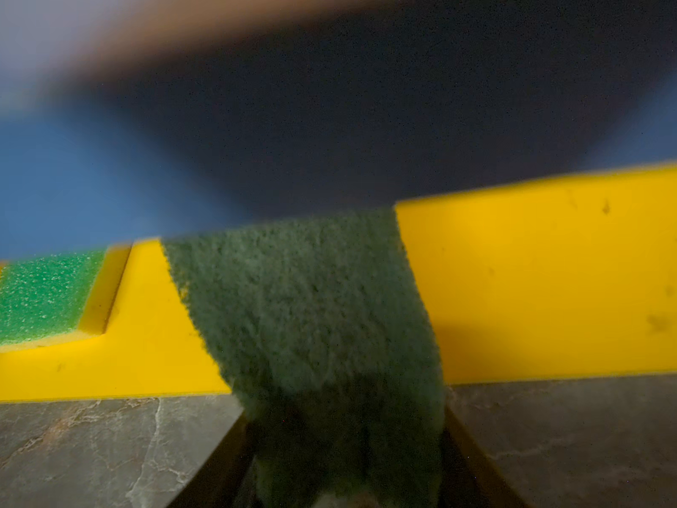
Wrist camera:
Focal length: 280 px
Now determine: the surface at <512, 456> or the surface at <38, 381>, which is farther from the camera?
The surface at <38, 381>, I'd say.

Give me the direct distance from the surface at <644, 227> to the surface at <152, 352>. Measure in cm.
24.7 cm or so.

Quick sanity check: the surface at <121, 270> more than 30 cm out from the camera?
no

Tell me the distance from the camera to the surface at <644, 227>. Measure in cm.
Around 12.8 cm.

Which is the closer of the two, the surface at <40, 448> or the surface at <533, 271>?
The surface at <533, 271> is in front.

